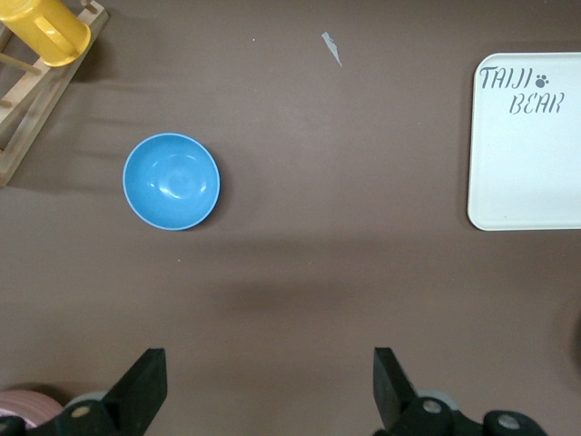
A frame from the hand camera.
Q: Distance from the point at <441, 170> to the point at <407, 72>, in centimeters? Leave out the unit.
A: 15.7
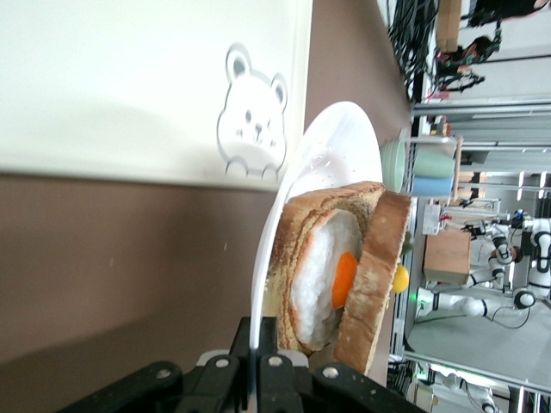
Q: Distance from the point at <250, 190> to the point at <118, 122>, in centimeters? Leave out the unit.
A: 13.9
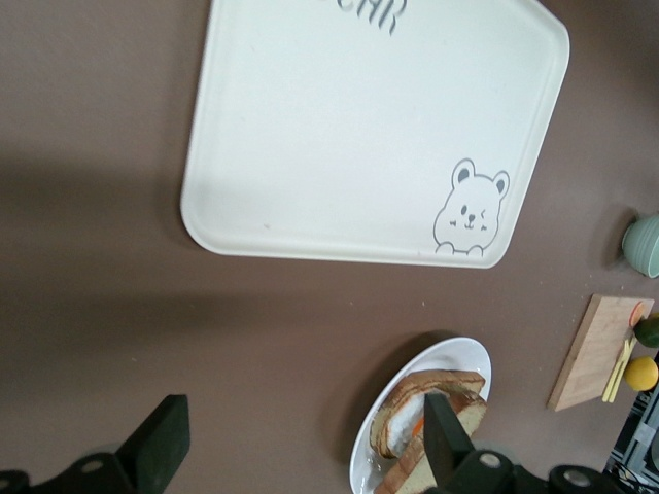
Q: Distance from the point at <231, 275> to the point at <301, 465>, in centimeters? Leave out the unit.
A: 23.0
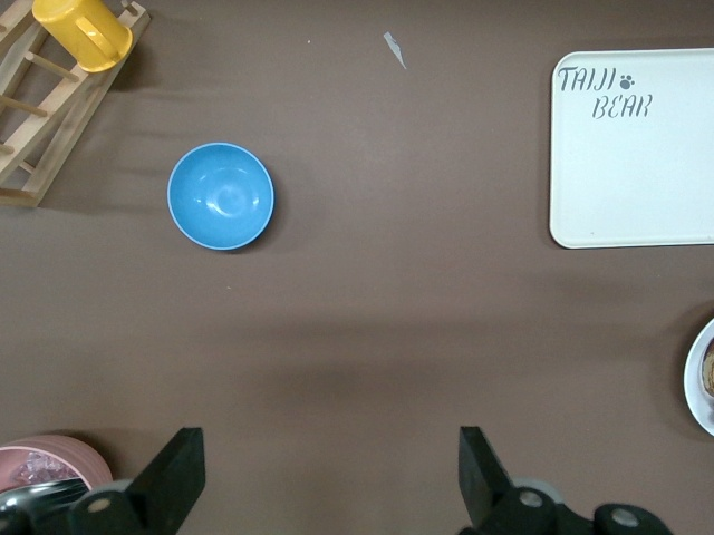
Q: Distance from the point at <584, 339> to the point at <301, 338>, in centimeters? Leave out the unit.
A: 41.1
